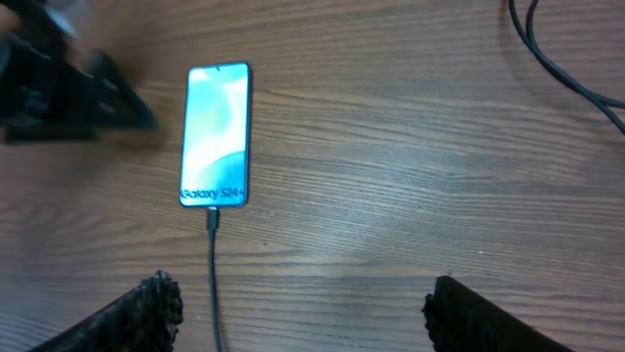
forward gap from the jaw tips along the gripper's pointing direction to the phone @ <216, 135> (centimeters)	25.3
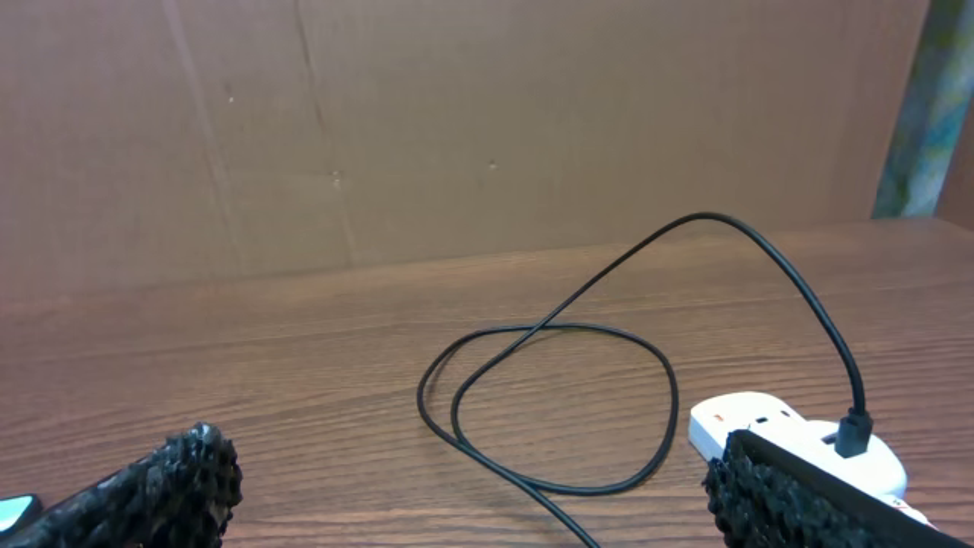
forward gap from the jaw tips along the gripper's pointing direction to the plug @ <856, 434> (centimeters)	10.5
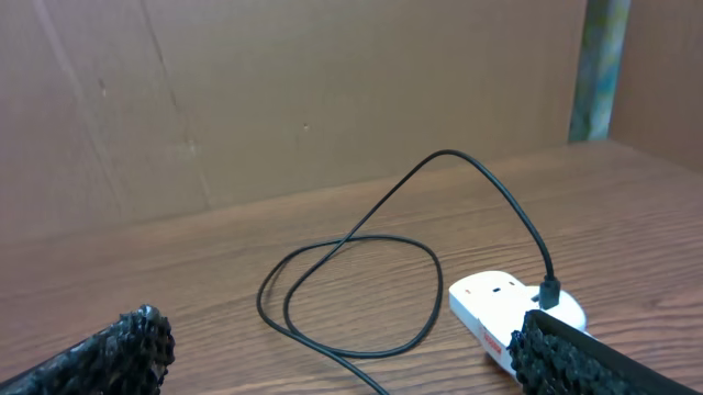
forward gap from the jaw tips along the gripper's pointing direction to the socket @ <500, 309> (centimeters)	13.1
